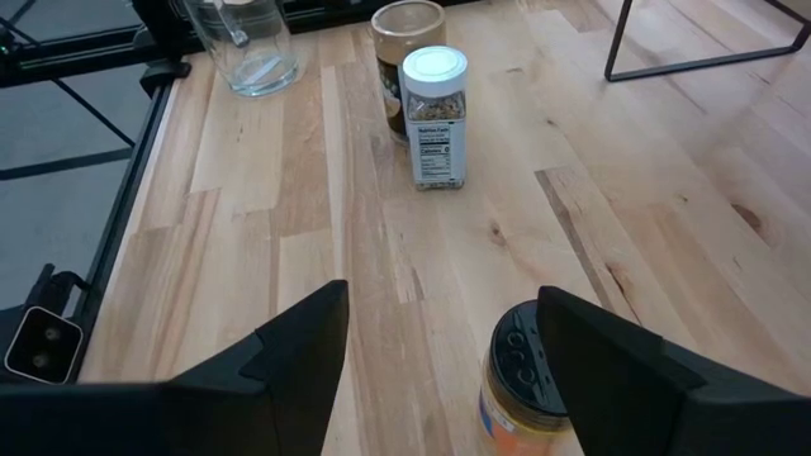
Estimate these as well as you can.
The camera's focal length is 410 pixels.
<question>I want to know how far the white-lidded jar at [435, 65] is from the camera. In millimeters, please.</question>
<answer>279 mm.</answer>
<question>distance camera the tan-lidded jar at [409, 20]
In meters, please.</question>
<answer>0.325 m.</answer>
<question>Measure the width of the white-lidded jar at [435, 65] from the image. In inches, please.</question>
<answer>1.7 in.</answer>
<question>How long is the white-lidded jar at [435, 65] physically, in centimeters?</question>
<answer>10.9 cm.</answer>
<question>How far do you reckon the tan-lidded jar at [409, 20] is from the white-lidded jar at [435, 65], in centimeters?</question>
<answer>7.2 cm.</answer>
